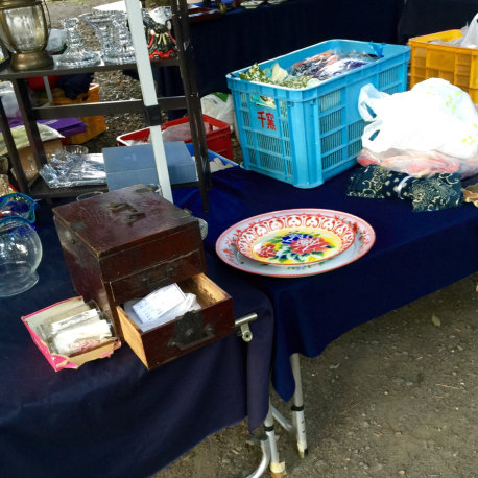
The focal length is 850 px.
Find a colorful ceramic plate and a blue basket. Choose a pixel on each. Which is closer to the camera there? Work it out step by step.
Colorful ceramic plate: pixel (295, 271), depth ≈ 196.6 cm
Blue basket: pixel (312, 115), depth ≈ 229.6 cm
Compare the depths: 196.6 < 229.6
Closer to the camera: colorful ceramic plate
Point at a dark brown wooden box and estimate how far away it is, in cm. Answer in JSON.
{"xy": [143, 266], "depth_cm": 173.2}
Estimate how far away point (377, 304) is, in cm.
210.3
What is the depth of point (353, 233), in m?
2.033
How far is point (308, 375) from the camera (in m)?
2.538
